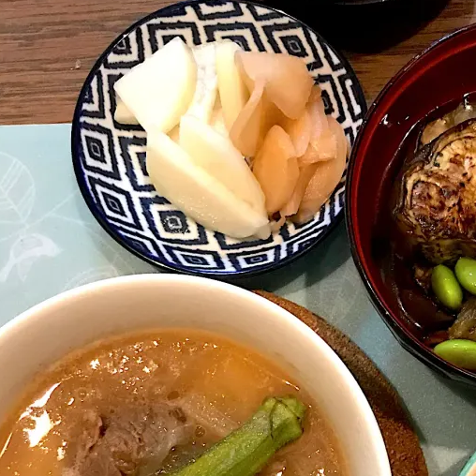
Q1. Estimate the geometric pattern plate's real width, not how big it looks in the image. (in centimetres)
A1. 10.4

